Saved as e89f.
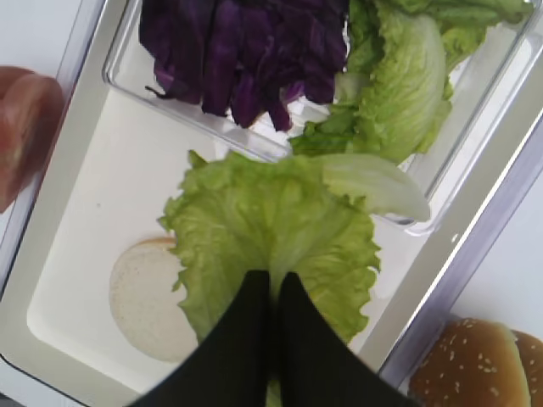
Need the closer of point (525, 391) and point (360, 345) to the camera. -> point (525, 391)
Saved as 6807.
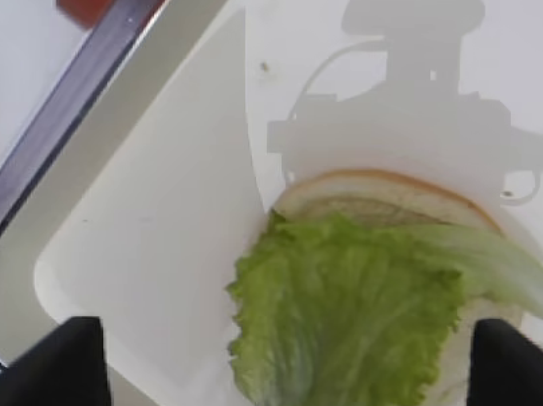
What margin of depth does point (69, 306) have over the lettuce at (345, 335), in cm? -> around 6.5 cm
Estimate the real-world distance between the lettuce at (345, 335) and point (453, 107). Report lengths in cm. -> around 7.7 cm
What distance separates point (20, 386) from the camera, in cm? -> around 9.2 cm
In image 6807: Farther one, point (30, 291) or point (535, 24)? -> point (30, 291)
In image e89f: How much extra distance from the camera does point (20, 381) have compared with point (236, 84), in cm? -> around 9.3 cm
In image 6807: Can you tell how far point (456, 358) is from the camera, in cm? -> around 20.6 cm
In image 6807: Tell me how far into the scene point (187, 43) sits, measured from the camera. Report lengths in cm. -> around 20.7 cm
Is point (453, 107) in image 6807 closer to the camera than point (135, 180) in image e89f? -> yes
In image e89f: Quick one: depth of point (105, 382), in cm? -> around 31.9 cm
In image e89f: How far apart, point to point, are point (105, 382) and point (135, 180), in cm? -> around 16.0 cm
